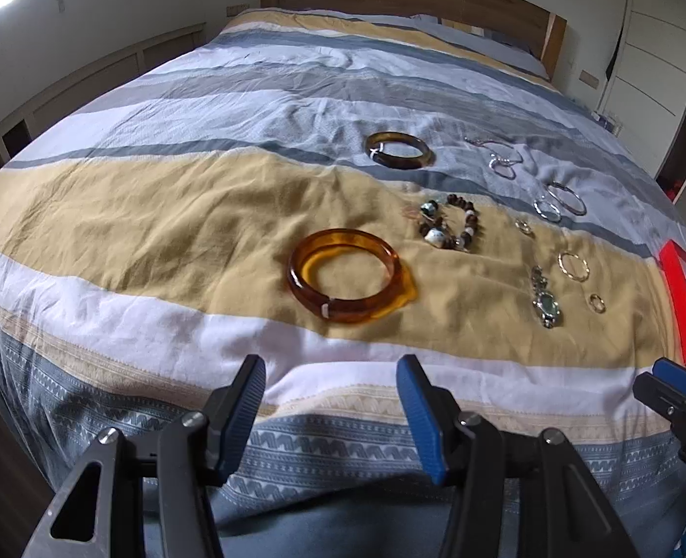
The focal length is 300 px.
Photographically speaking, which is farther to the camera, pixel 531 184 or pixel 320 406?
pixel 531 184

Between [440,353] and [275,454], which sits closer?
[275,454]

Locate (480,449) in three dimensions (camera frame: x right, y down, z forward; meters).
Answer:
(0.036, 0.043, 0.063)

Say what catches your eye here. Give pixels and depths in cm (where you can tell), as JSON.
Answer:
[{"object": "dark brown bangle", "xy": [398, 150]}, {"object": "beaded bracelet", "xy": [449, 228]}, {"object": "amber bangle", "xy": [344, 280]}, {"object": "wristwatch", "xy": [546, 302], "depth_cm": 19.6}]

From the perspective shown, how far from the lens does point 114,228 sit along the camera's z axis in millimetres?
208

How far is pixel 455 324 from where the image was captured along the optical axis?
179mm

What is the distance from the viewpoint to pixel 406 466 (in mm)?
109

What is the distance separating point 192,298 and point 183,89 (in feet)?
1.662

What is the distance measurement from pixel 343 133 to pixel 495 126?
29.5cm

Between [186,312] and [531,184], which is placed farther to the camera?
[531,184]

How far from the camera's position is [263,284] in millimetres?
188

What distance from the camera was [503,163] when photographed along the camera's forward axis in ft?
1.115

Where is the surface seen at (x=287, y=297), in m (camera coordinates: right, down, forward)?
(-0.034, 0.012, 0.182)

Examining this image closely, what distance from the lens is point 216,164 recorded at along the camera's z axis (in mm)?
261

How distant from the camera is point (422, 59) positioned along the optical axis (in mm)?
754

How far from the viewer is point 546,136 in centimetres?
43.7

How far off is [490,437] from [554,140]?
1.998ft

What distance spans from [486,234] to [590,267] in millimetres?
141
